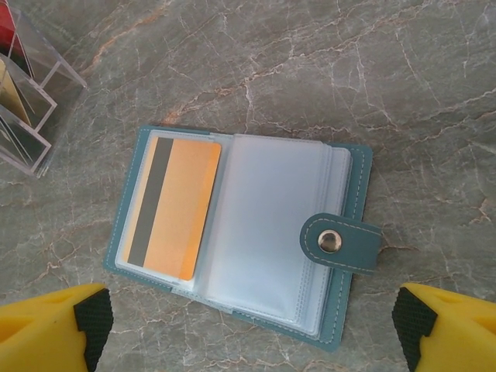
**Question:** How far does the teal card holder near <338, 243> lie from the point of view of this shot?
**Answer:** approx. 5.0 inches

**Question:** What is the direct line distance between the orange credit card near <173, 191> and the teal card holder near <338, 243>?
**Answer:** approx. 4.4 inches

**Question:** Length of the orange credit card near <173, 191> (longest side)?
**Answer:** approx. 3.3 inches

